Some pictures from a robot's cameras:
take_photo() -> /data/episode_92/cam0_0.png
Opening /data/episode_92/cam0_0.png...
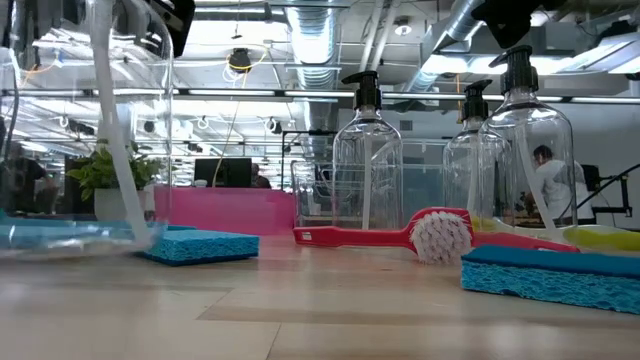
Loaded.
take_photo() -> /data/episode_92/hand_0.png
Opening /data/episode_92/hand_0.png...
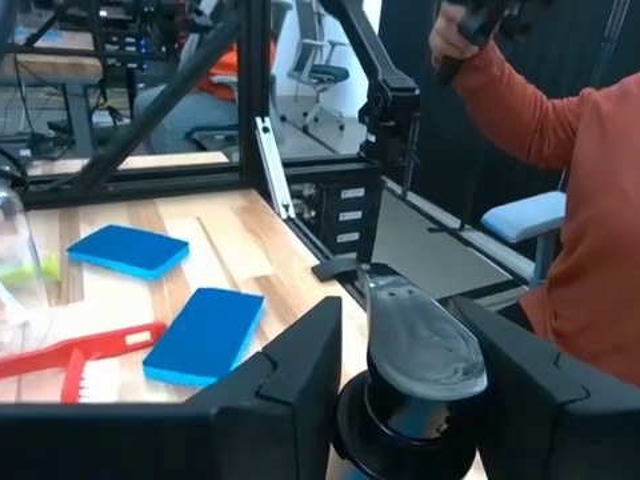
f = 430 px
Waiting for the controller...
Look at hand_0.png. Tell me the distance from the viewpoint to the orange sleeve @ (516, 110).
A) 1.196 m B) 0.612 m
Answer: B
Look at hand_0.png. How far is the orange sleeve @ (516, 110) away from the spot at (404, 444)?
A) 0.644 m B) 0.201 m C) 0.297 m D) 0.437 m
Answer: A
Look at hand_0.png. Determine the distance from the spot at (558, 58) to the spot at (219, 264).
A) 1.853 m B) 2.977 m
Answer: A
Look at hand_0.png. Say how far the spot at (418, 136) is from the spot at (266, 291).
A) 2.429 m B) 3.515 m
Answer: A
